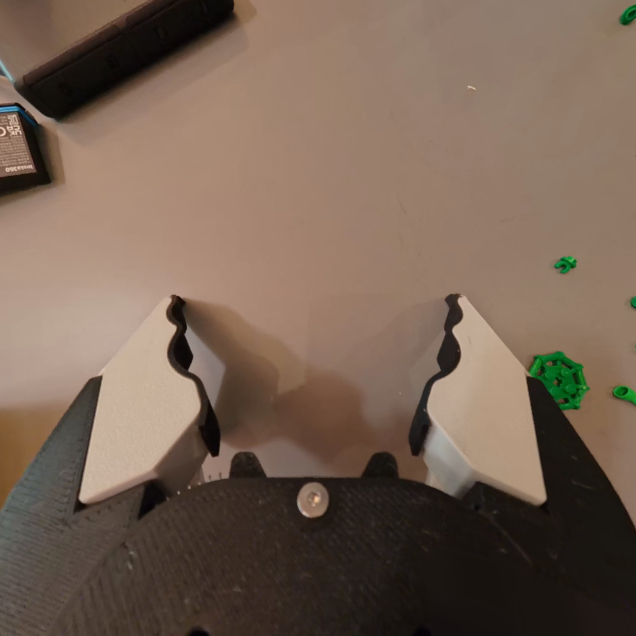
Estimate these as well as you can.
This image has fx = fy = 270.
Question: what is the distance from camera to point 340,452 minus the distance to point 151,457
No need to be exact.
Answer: 0.07 metres

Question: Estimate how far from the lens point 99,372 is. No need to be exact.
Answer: 0.14 metres

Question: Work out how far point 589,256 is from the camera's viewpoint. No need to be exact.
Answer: 0.14 metres

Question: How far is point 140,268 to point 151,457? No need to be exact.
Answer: 0.12 metres

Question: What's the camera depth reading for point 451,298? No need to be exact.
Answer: 0.14 metres

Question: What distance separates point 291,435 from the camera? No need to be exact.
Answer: 0.13 metres

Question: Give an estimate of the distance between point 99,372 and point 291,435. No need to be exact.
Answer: 0.10 metres

